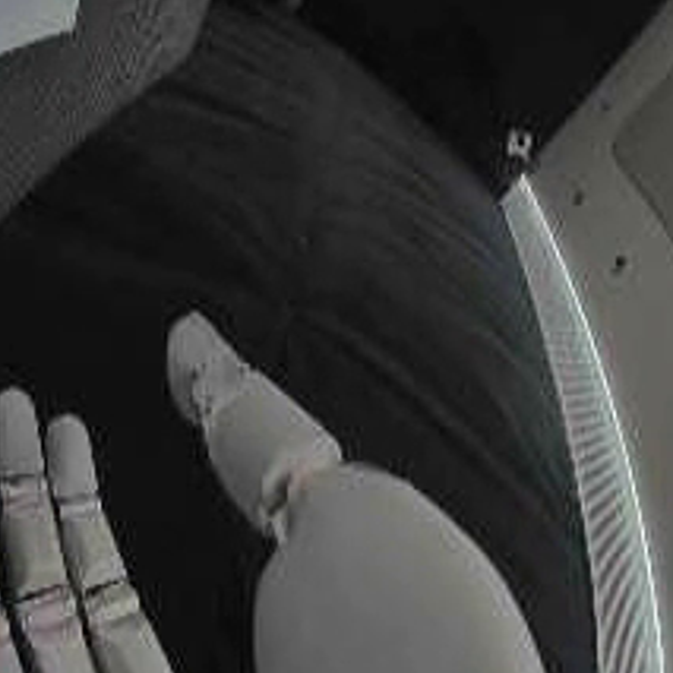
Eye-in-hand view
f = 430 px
The range from the camera to the surface at (112, 99) is 45.0 cm.
The estimated depth of the surface at (55, 55) from the camera is 28.1 cm.
The range from the camera to the surface at (447, 466) is 111.6 cm.
From the surface at (112, 99) to the surface at (342, 380) it is 67.3 cm.
